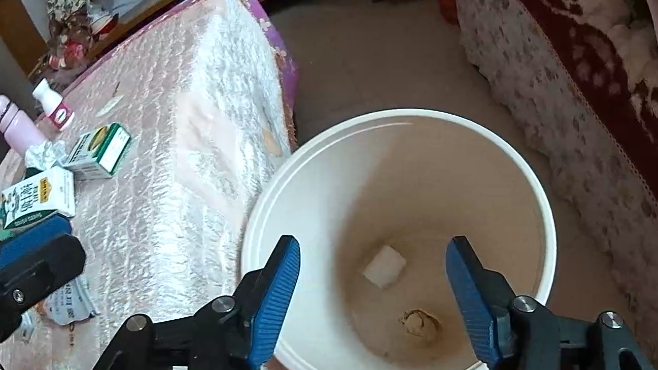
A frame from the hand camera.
Pushing the white bucket at 528,190 to the white scrap moves it, in depth from the camera, farther
toward the white bucket at 528,190, the camera-relative depth direction for the crumpled brown wad: closer
the on-screen vertical direction for getting the crumpled brown wad to the white scrap is up
To place the white bucket at 528,190 at the white scrap, the robot would have to move it horizontally to the left in the image.
In this shot, the vertical image direction of the white bucket at 528,190 with respect to the crumpled brown wad is up.
